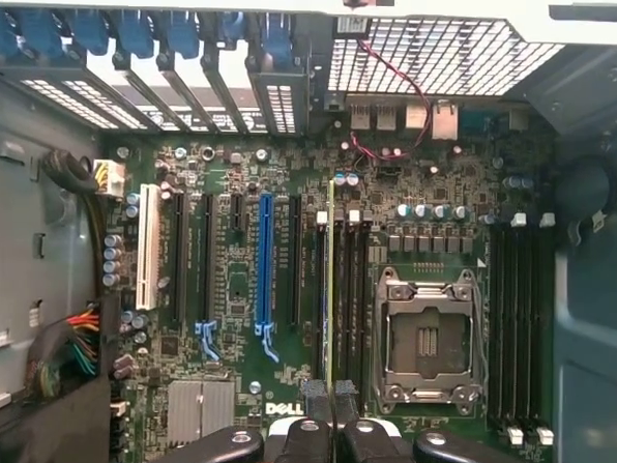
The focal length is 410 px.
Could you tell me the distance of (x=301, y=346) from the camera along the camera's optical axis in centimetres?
28.9

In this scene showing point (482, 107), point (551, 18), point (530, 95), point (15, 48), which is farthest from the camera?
point (482, 107)

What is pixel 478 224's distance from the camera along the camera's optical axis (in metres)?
0.29

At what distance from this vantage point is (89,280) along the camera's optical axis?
286 millimetres

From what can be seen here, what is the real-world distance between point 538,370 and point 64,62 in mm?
343

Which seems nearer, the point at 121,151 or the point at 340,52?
the point at 340,52

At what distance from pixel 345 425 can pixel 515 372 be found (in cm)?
23.4

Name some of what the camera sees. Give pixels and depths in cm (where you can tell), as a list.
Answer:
- processor socket (427, 339): 28.7 cm
- ram (331, 282)

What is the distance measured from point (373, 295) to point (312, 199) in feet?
0.27

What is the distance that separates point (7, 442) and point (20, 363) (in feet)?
0.17

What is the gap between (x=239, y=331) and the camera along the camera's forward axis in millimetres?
289

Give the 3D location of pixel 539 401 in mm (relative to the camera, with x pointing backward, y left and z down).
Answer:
(-285, -164, 121)

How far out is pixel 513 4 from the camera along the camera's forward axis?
0.487 feet

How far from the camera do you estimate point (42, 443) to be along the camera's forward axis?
0.646 ft

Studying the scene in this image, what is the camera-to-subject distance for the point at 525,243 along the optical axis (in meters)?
0.29

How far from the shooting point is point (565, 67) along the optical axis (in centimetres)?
20.9

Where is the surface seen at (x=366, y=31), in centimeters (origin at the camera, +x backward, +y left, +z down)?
(-16.3, -2.3, -8.0)

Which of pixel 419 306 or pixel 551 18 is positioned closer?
pixel 551 18
